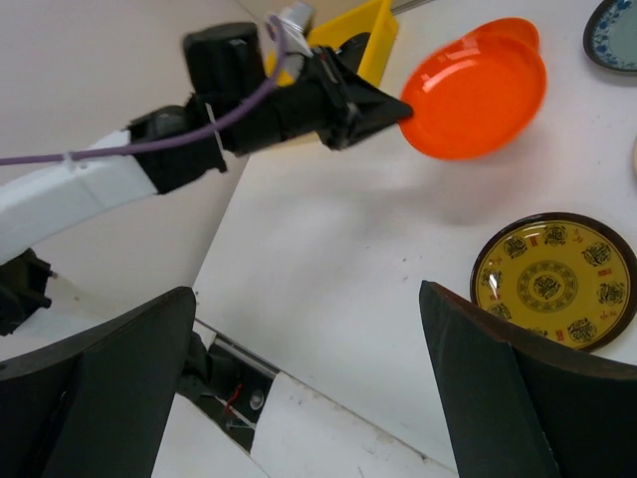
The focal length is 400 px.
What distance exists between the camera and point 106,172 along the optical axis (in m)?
0.35

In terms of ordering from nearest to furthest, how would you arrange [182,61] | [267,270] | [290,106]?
[290,106] < [267,270] < [182,61]

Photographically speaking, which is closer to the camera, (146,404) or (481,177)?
(146,404)

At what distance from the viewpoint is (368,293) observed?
1.793 feet

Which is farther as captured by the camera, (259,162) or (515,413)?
(259,162)

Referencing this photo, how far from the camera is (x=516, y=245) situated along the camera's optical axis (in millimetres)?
429

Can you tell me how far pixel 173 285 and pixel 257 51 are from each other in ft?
2.19

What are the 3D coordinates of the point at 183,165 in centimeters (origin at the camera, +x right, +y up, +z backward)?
(-13.0, 7.2, -37.2)

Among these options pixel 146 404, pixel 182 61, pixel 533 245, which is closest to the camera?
pixel 146 404

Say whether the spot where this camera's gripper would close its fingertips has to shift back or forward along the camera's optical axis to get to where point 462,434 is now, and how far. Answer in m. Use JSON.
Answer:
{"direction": "back", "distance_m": 0.041}

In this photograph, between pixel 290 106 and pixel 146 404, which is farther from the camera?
pixel 290 106

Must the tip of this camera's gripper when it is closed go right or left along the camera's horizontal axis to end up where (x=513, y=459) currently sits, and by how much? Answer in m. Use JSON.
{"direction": "right", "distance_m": 0.044}

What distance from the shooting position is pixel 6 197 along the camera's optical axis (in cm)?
34.9

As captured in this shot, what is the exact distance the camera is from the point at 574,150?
0.43 meters

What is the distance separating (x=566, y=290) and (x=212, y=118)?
0.38 metres

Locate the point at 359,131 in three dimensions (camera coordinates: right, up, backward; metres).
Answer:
(0.043, 0.120, -0.429)

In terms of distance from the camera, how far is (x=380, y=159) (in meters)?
0.63

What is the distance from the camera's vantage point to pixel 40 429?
0.07 meters

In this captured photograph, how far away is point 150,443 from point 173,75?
0.90 meters

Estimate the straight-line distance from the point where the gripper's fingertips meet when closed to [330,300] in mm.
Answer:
445

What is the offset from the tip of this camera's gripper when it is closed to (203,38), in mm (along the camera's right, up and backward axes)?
(-93, 191, -179)

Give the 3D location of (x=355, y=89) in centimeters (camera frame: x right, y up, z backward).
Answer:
(3.8, 16.3, -41.8)

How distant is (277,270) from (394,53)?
45.2 centimetres

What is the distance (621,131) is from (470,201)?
0.17 meters

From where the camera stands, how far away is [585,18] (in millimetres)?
482

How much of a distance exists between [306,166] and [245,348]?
357 mm

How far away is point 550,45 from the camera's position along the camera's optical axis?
50.1 centimetres
